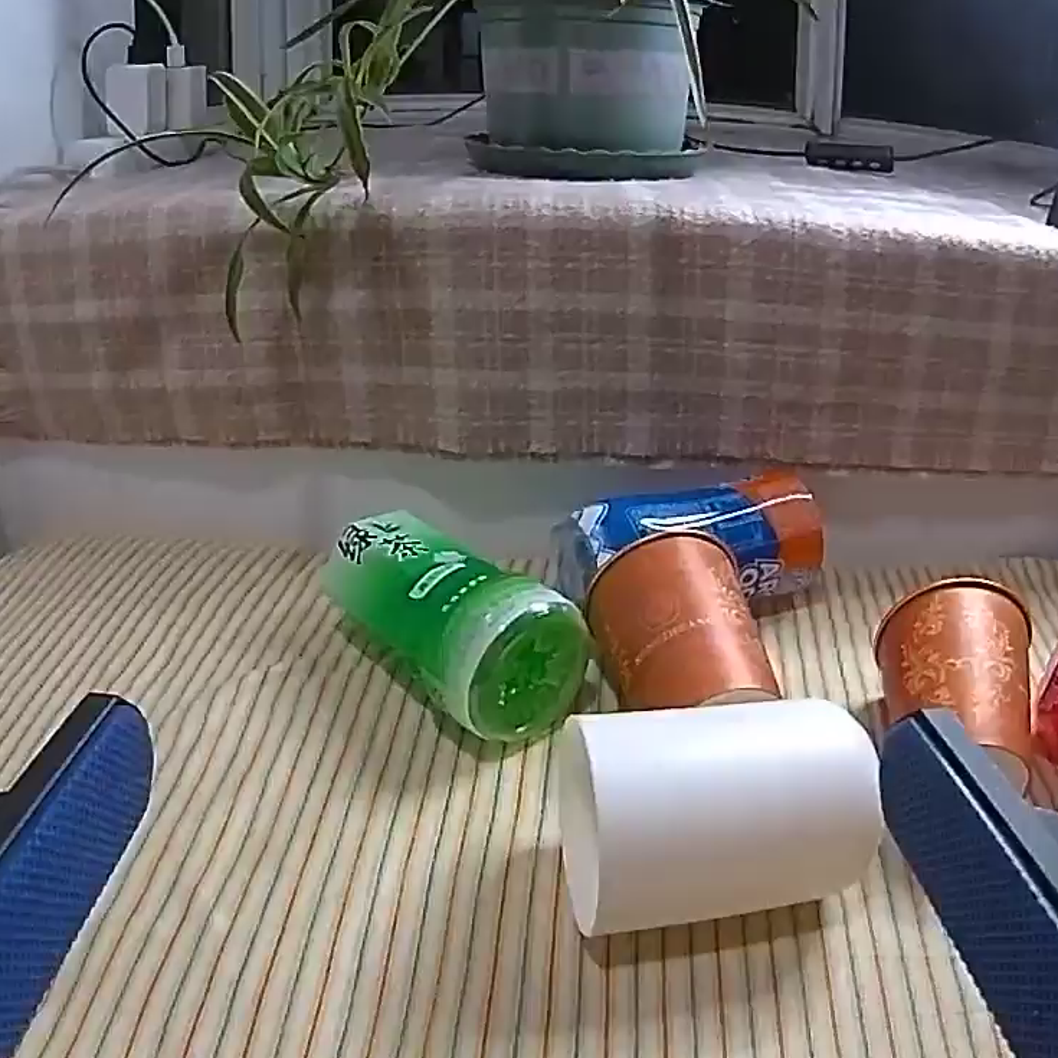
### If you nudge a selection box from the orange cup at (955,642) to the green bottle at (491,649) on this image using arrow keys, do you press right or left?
left

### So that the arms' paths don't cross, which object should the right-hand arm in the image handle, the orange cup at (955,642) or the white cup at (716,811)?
the orange cup

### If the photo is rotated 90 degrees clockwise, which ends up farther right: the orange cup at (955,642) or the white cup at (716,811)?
the orange cup

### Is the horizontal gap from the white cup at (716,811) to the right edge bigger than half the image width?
no

